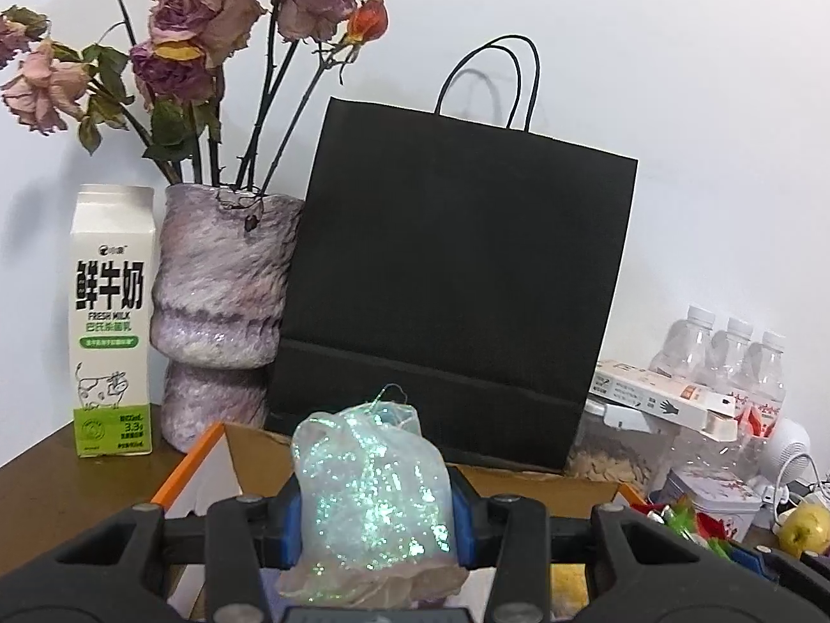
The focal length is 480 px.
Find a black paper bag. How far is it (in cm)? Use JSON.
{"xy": [454, 269], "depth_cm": 36.0}
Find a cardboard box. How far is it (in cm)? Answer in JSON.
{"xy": [688, 406], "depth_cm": 33.9}
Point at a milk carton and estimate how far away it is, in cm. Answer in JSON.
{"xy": [113, 223], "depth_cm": 33.4}
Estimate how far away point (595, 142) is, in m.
0.424
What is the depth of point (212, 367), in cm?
38.1
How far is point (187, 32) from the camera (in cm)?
23.7
